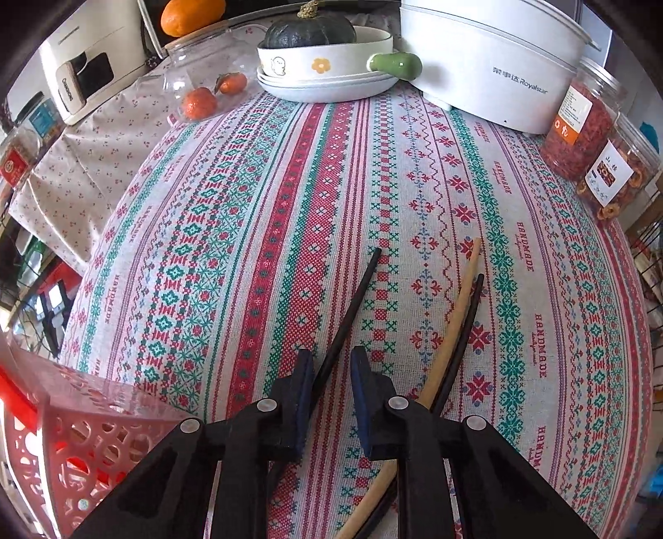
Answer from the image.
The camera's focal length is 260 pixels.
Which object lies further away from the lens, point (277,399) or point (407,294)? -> Point (407,294).
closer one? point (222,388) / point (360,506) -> Point (360,506).
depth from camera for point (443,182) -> 16.4 centimetres.
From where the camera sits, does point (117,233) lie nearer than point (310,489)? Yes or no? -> No.
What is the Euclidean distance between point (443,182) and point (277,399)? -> 17.6 centimetres.
